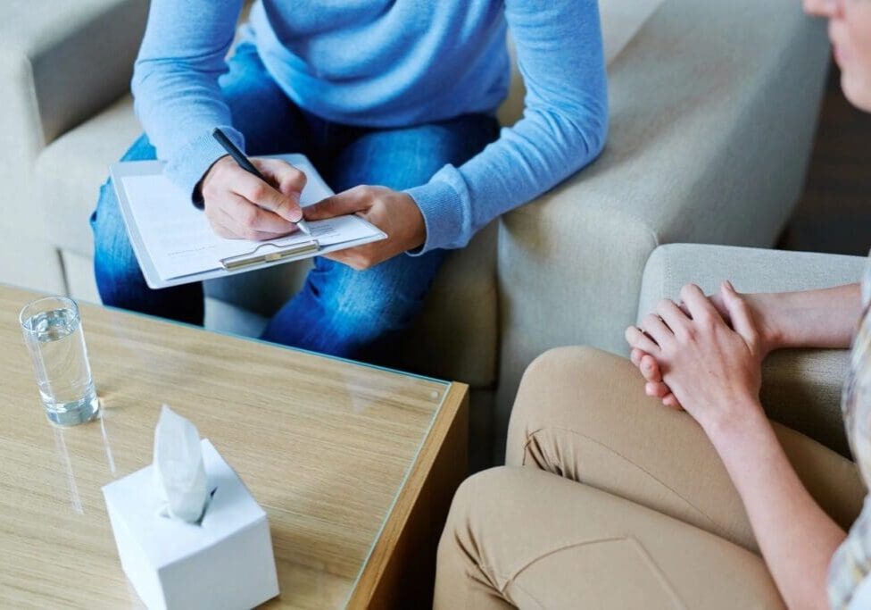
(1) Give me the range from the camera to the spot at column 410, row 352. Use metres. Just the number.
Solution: 1.95
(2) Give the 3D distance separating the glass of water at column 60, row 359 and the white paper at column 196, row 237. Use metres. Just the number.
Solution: 0.20
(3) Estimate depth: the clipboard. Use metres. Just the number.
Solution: 1.59
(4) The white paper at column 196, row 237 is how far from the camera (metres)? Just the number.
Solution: 1.63
